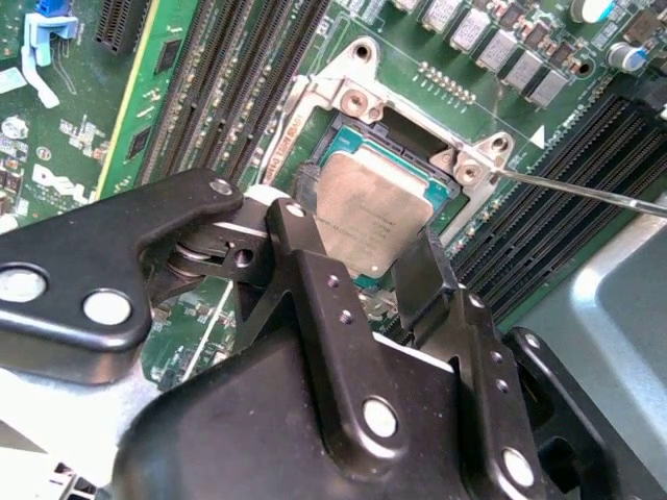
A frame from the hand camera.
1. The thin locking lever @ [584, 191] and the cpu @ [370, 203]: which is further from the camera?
The cpu.
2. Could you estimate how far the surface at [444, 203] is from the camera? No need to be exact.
15 centimeters.
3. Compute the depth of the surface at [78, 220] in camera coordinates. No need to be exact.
7 centimeters.
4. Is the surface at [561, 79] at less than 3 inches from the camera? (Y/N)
N.
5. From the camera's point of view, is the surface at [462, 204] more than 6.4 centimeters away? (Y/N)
Y.
